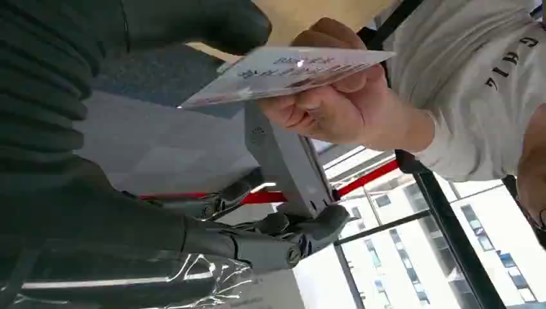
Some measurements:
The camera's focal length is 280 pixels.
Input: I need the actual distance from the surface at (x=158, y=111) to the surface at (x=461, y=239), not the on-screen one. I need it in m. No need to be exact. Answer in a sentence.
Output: distance from the surface at (x=158, y=111) to the surface at (x=461, y=239) is roughly 3.2 m
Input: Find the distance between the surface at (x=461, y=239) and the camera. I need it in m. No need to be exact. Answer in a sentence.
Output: From where the picture was taken, the surface at (x=461, y=239) is about 2.9 m away.
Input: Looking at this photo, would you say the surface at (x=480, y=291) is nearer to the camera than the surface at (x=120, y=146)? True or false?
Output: false
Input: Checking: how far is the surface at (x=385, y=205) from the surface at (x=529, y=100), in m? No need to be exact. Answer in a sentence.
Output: The direct distance between the surface at (x=385, y=205) and the surface at (x=529, y=100) works out to 3.4 m.
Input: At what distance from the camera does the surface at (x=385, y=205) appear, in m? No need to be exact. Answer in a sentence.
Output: The camera sees the surface at (x=385, y=205) at a depth of 3.7 m.
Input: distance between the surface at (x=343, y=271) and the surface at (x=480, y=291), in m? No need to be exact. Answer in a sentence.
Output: The straight-line distance between the surface at (x=343, y=271) and the surface at (x=480, y=291) is 1.6 m.
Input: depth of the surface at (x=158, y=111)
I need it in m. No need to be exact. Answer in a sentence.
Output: The camera sees the surface at (x=158, y=111) at a depth of 1.9 m.
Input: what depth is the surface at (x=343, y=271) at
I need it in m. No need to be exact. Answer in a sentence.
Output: The camera's distance to the surface at (x=343, y=271) comes out to 3.9 m.
